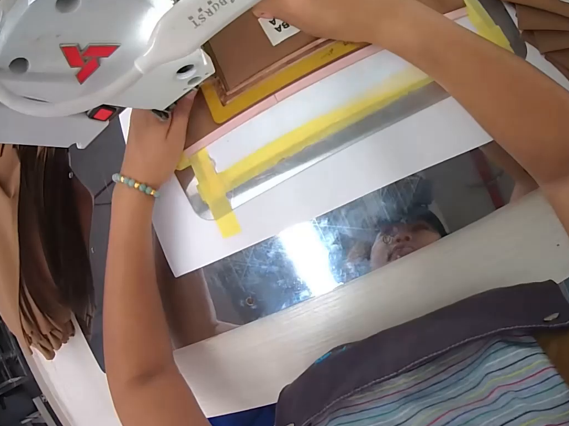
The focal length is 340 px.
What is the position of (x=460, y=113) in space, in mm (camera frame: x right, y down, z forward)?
(164, -97, 282)

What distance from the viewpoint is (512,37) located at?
0.258 meters

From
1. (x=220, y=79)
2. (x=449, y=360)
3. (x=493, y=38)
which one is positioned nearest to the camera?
(x=449, y=360)

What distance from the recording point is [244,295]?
363mm

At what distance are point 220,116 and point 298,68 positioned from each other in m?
0.096

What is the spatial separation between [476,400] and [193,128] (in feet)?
1.168

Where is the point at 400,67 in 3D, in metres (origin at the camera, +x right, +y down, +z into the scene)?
(0.108, -0.143, 0.294)

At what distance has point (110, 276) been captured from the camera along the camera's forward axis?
0.329 metres

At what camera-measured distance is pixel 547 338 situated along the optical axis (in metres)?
0.162

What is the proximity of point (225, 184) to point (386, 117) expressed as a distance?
17.6 cm

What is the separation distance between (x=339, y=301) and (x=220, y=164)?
0.191 metres

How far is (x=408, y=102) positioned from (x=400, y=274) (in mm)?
173

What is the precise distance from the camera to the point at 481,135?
0.909 ft

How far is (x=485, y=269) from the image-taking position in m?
0.305

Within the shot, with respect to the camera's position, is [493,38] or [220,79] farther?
[220,79]

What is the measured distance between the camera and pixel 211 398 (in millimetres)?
397

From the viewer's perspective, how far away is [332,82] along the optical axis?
0.317 m

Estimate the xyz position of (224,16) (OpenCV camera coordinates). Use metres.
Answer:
(-0.036, -0.107, 0.162)

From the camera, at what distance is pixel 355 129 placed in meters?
0.314

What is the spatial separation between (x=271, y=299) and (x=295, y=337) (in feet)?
0.172

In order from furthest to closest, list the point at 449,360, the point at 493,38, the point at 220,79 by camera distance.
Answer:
the point at 220,79 > the point at 493,38 > the point at 449,360

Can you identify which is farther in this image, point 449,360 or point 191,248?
point 191,248

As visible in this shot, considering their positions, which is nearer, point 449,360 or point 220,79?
point 449,360
